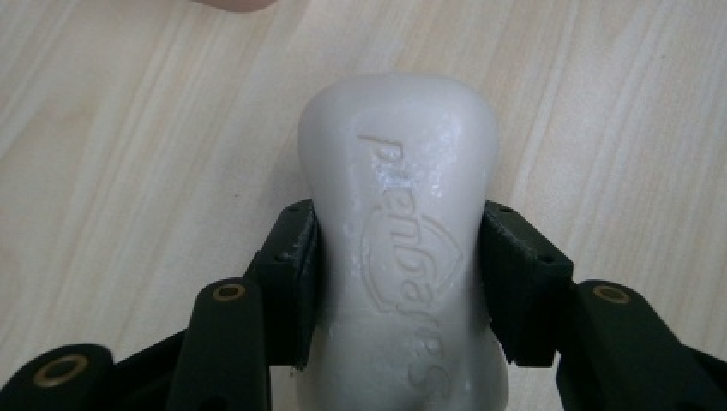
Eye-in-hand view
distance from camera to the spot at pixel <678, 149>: 13.0 cm
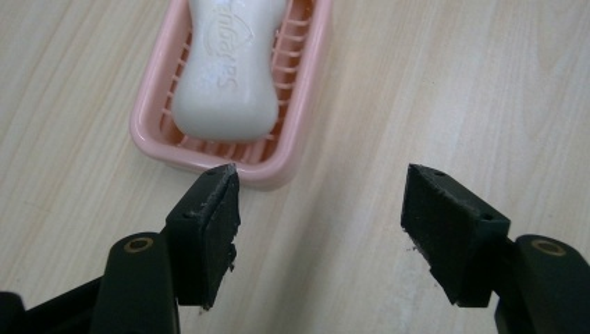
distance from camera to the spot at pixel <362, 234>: 16.7 cm
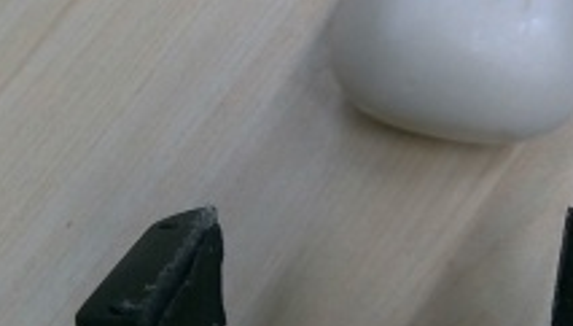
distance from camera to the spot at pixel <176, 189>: 13.5 cm
